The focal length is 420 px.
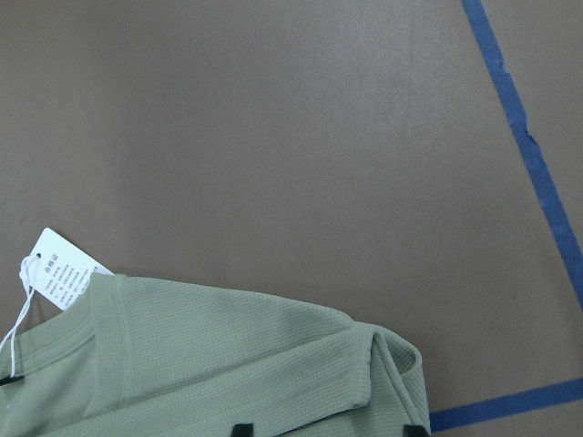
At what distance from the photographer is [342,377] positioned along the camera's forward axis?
0.760 ft

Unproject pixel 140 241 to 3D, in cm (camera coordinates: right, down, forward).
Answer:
(-9.8, 1.6, 27.1)

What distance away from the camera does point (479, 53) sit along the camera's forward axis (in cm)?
24.3

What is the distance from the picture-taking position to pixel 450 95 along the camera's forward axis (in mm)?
243

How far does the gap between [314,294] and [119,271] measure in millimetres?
127

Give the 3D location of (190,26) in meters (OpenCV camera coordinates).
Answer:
(-0.069, -0.128, 0.284)

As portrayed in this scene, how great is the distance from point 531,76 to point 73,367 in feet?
1.064

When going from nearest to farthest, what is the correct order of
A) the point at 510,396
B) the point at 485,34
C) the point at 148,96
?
the point at 510,396 < the point at 485,34 < the point at 148,96

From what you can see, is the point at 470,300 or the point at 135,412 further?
the point at 135,412

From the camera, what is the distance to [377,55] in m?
0.255

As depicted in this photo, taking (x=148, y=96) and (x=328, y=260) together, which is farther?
(x=148, y=96)

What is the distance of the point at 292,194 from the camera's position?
25.5 cm

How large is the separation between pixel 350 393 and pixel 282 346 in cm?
4.5

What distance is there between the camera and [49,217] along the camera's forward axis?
28.6cm

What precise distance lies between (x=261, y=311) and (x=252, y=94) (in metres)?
0.136

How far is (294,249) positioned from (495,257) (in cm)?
11.1

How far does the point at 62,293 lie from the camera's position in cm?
27.8

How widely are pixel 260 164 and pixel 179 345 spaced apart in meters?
0.121

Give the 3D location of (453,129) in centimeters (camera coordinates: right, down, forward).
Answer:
(9.2, -5.0, 24.1)

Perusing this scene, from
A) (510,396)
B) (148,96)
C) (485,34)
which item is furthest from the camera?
(148,96)

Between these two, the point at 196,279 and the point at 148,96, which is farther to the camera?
the point at 148,96

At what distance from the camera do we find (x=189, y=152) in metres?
0.272

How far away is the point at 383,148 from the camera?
0.247 meters
